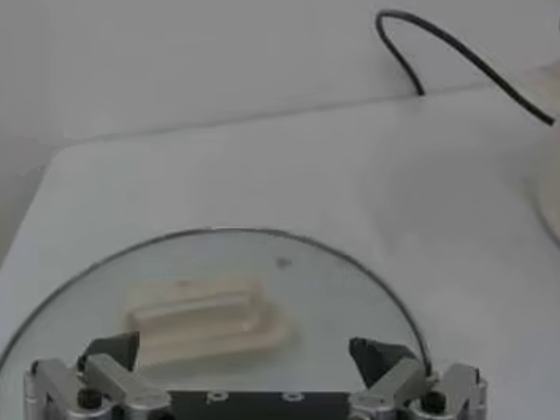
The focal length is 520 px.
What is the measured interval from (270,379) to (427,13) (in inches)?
18.52

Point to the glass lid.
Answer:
[375, 290]

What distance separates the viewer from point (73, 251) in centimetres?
43.5

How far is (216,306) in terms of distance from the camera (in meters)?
0.297

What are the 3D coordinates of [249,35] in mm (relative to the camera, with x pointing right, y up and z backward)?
(-35, 195, -588)

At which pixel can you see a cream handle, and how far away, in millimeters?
[203,317], 300 millimeters

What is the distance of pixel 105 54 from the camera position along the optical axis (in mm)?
569

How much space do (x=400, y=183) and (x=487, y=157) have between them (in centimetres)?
9.6

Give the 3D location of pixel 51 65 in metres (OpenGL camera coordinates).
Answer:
(-0.257, 0.163, -0.564)

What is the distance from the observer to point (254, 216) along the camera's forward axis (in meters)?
0.466

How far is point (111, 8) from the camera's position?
1.788 feet

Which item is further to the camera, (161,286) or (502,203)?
(502,203)

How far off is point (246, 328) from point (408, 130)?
35.9 centimetres

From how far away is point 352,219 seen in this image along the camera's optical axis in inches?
18.01

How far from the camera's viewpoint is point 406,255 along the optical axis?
0.414m

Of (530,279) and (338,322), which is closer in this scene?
(338,322)

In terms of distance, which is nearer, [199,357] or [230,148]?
[199,357]

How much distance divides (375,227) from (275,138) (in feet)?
0.630

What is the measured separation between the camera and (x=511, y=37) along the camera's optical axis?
0.647 metres
